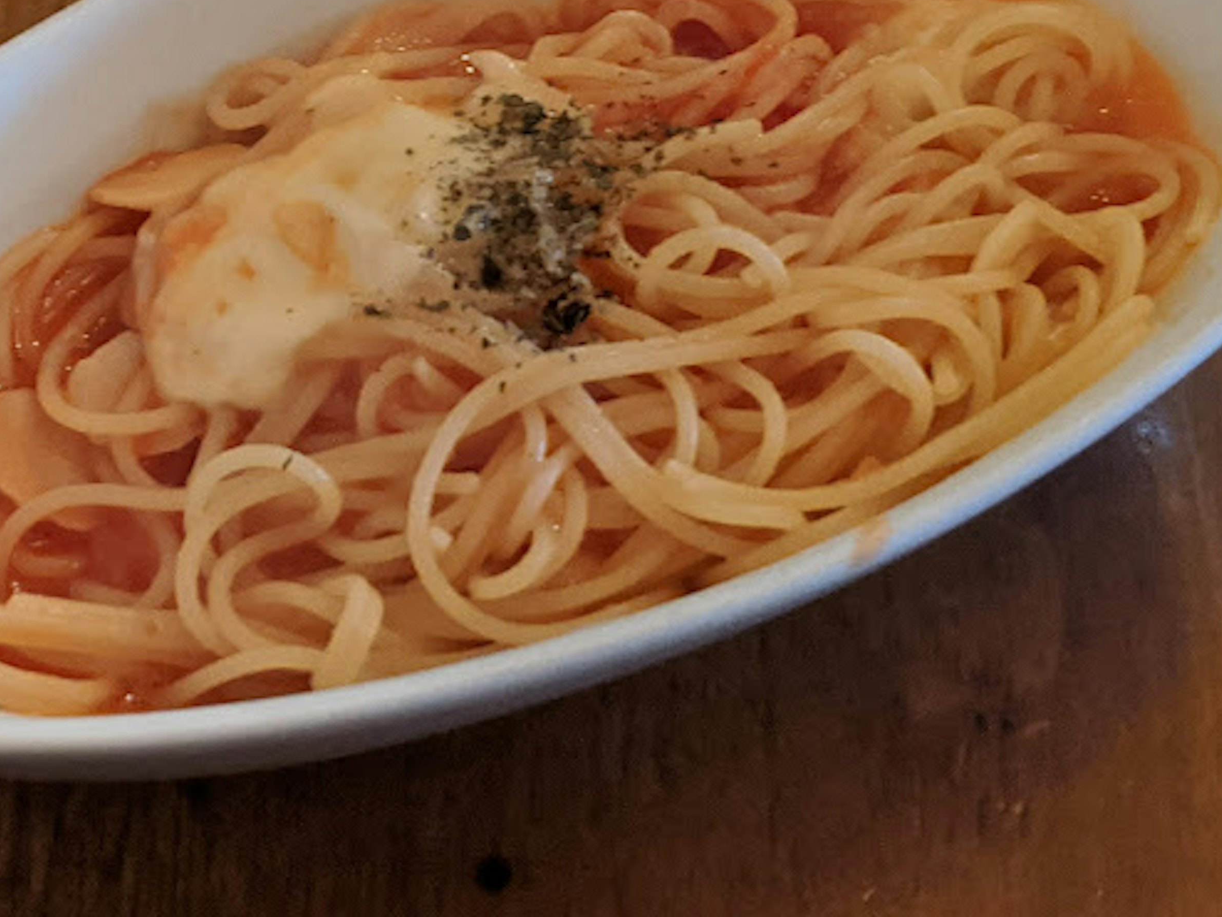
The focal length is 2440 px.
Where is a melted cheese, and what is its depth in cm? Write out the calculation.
Position in the image: (296, 252)
Opposite edges: (153, 371), (455, 121)
Apparent span = √((455 - 153)² + (371 - 121)²) = 392 px
Actual span ≈ 5.2 cm
Distance = focal length × actual span / apparent span = 2440 × 5.2 / 392 = 32.4 cm
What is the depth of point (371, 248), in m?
0.323
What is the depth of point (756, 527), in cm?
30.7
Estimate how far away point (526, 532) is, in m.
0.315
